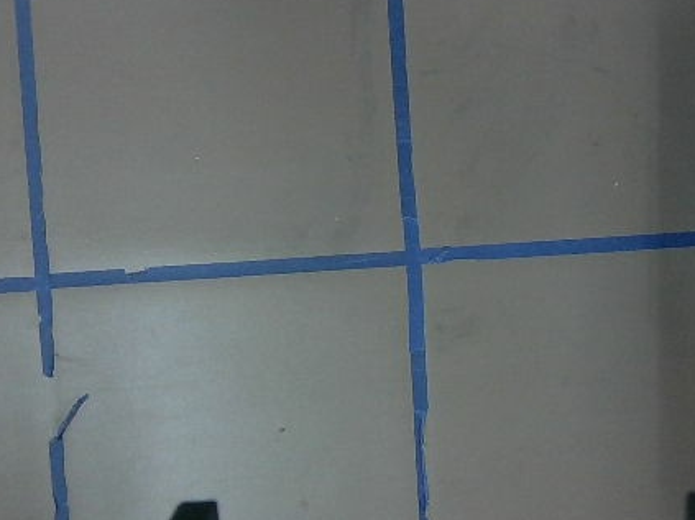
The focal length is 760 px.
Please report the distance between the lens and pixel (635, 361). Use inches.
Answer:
19.7 inches.
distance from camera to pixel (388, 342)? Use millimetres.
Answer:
It's roughly 511 millimetres from the lens.
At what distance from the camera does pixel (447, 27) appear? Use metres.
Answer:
That's 0.492 metres.
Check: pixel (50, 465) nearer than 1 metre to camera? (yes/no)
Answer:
yes
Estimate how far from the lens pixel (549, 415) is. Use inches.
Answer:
Maybe 20.0 inches.
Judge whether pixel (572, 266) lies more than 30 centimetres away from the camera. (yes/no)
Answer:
yes
